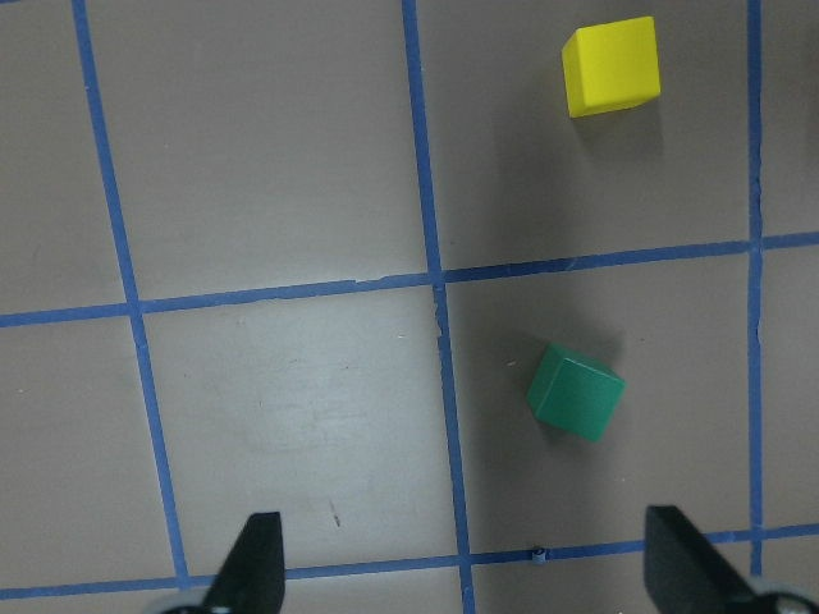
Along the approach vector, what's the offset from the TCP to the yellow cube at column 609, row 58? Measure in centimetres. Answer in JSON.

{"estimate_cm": 24.5}

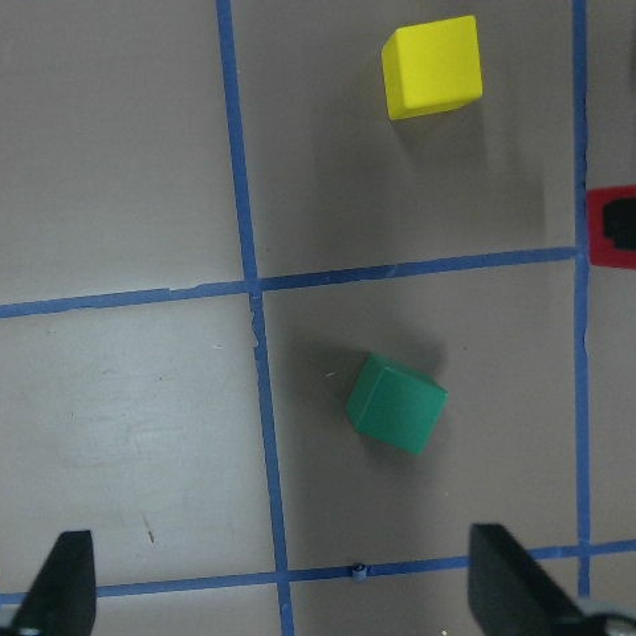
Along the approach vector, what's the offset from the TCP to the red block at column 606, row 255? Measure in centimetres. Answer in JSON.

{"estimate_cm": 26.6}

